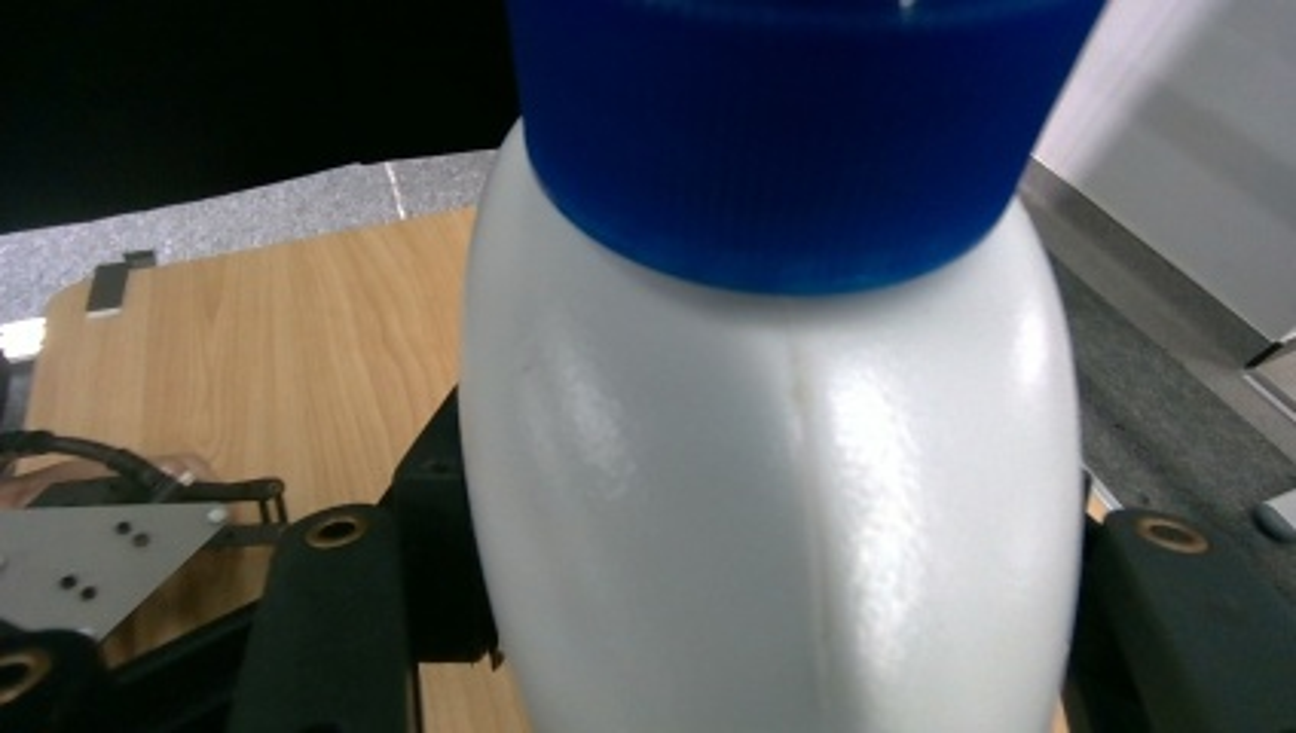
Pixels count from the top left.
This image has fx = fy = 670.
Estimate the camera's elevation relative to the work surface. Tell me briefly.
The camera is 14.0 inches above the work surface.
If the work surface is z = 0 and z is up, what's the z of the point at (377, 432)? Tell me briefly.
Relative to the work surface, the height of the point at (377, 432) is 0.0 inches.
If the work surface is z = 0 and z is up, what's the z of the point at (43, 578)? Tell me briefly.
The point at (43, 578) is 5.1 inches above the work surface.
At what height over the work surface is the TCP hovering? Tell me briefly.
To bring its tips level with the work surface, the hand must descend 10.3 inches.
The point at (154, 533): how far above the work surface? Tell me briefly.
The point at (154, 533) is 4.6 inches above the work surface.
